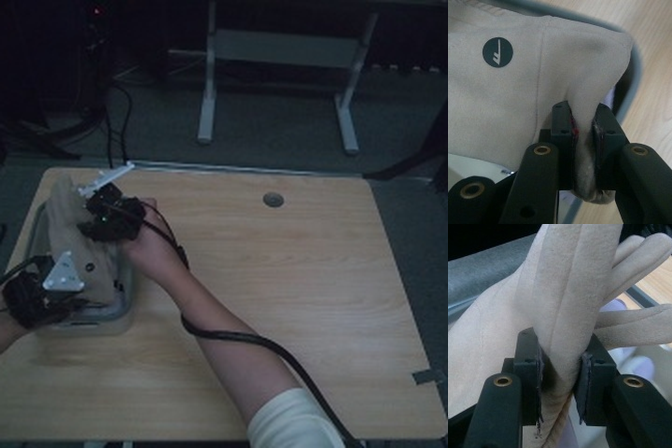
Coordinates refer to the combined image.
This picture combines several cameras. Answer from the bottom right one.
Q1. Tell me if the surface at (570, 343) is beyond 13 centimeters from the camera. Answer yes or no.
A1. No

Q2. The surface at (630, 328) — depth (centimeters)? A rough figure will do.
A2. About 10 centimeters.

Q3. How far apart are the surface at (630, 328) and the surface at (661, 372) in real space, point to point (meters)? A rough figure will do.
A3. I'd say 0.16 meters.

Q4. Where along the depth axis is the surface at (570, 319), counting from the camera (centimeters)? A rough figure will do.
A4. 8 centimeters.

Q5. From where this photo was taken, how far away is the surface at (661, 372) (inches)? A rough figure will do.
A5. Depth: 10 inches.

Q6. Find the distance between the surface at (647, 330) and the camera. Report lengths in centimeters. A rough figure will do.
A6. The depth is 10 centimeters.

